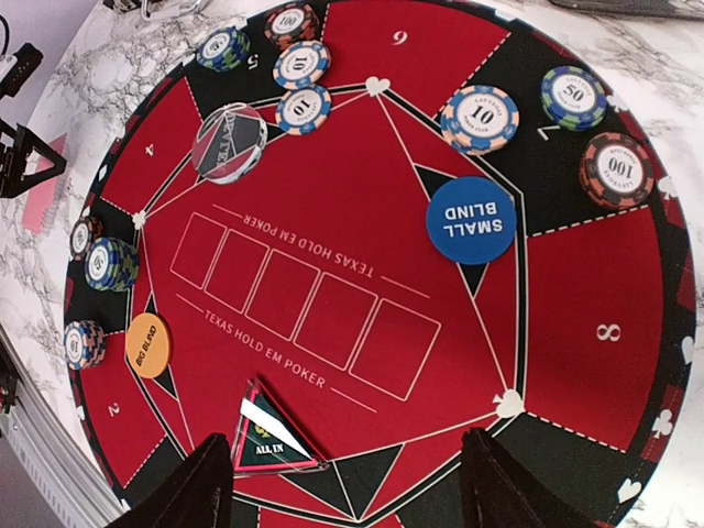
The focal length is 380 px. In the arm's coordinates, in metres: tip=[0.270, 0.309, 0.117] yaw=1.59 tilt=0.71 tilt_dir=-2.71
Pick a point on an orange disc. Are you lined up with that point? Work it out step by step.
Orange disc: pixel (147, 334)
Where the gripper would land if lowered straight down: (409, 394)
Gap right in the image: about -0.186 m
Gap up in the image: about 0.030 m
Image right, in the arm's axes = (cos(yaw), sin(yaw)) = (cos(1.59), sin(1.59)) = (-0.019, 1.000)
Image up, in the arm's axes = (-sin(yaw), cos(yaw)) = (-1.000, -0.019)
Move = gap right * image right + gap up * image up = -0.186 * (-0.019, 1.000) + 0.030 * (-1.000, -0.019) = (-0.026, -0.187) m
Target = tip + move = (0.270, 0.309) + (-0.026, -0.187) = (0.244, 0.122) m
Length of the move = sqrt((-0.026)^2 + (-0.187)^2) = 0.189 m
Lined up (within 0.02 m)? 0.189 >= 0.02, so no
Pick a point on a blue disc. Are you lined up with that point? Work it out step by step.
Blue disc: pixel (470, 219)
Where the gripper would land if lowered straight down: (409, 394)
Gap right in the image: about 0.036 m
Gap up in the image: about 0.090 m
Image right, in the arm's axes = (cos(yaw), sin(yaw)) = (cos(1.59), sin(1.59)) = (-0.019, 1.000)
Image up, in the arm's axes = (-sin(yaw), cos(yaw)) = (-1.000, -0.019)
Move = gap right * image right + gap up * image up = 0.036 * (-0.019, 1.000) + 0.090 * (-1.000, -0.019) = (-0.091, 0.034) m
Target = tip + move = (0.270, 0.309) + (-0.091, 0.034) = (0.179, 0.343) m
Length of the move = sqrt((-0.091)^2 + 0.034^2) = 0.097 m
Lined up (within 0.02 m)? 0.097 >= 0.02, so no
